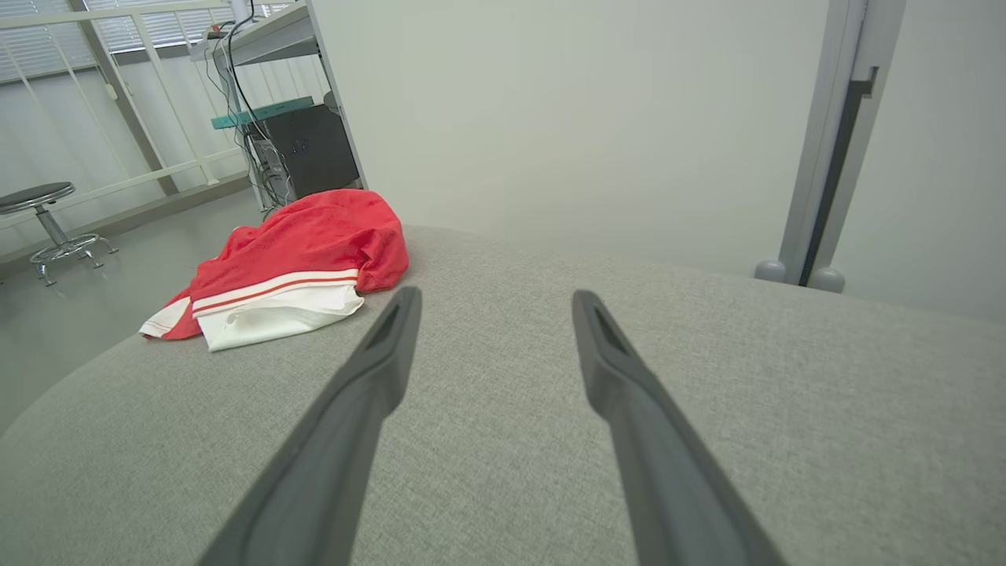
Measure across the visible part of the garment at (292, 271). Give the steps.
Physical size ~ 27.9 cm
Endpoints: (153, 337), (399, 222)
Apparent size = sqrt((399 - 153)**2 + (337 - 222)**2) = 272 px
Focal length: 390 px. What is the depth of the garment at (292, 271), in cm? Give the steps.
Distance from the camera = focal length * physical size / apparent size = 390 * 27.9 / 272 = 40.0 cm
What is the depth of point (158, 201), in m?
2.455
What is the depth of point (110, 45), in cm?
204.7
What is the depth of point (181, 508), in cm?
21.5
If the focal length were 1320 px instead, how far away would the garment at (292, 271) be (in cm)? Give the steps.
Distance from the camera = focal length * physical size / apparent size = 1320 * 27.9 / 272 = 135.4 cm
